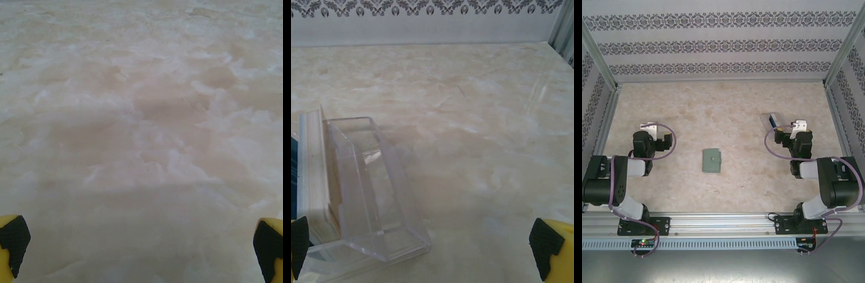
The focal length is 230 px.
depth reading for the spot at (517, 200):
20 cm
additional distance the spot at (519, 8) beyond the spot at (393, 219):
24 cm
measured distance the spot at (466, 21) to the spot at (393, 219):
38 cm
the spot at (522, 241) compared to the spot at (300, 42), nearer:
the spot at (522, 241)
the spot at (466, 21) depth:
42 cm
